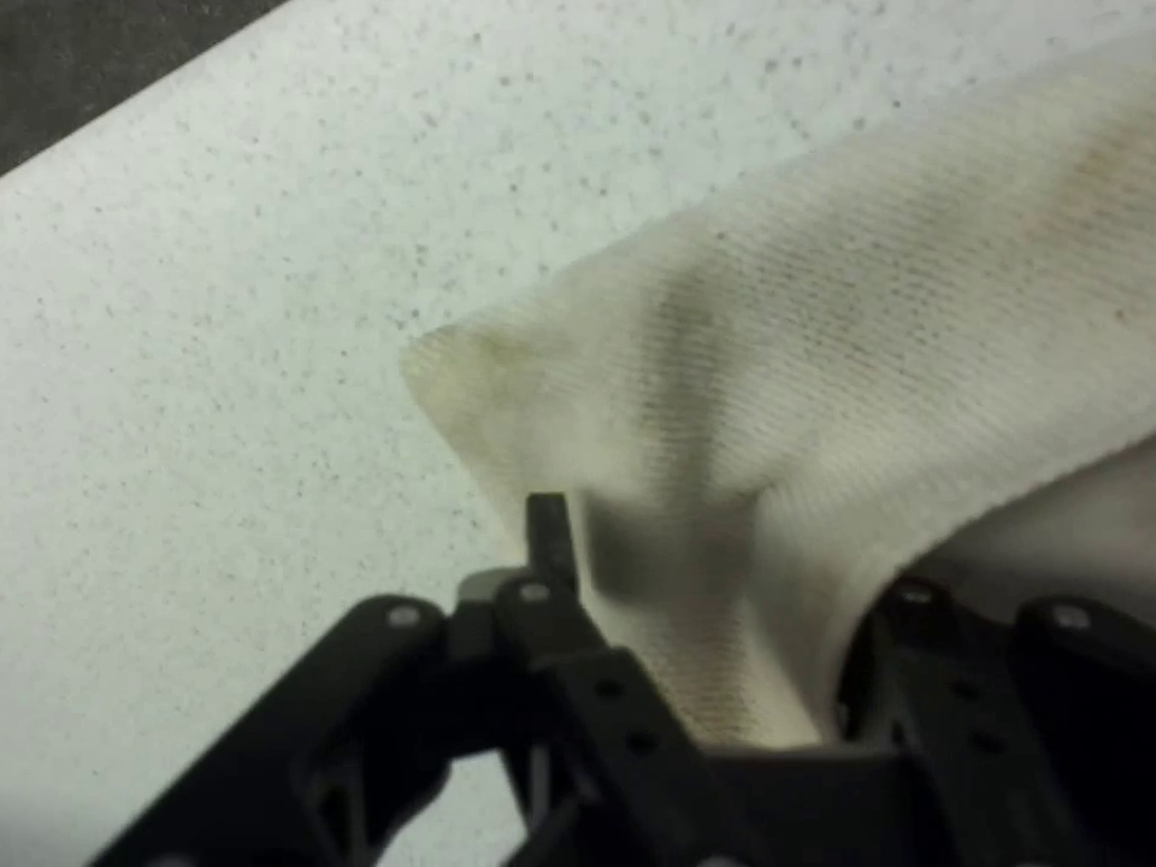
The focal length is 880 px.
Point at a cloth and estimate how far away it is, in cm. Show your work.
Position in the image: (904, 344)
Endpoints: (819, 152), (980, 582)
Size in the image = sqrt((980 - 819)^2 + (582 - 152)^2) = 459 px
True size: about 7.2 cm
Depth = focal length * true size / size in the image = 880 * 7.2 / 459 = 13.8 cm
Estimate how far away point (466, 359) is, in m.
0.180
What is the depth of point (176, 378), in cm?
25.0
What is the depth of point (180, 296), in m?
0.236
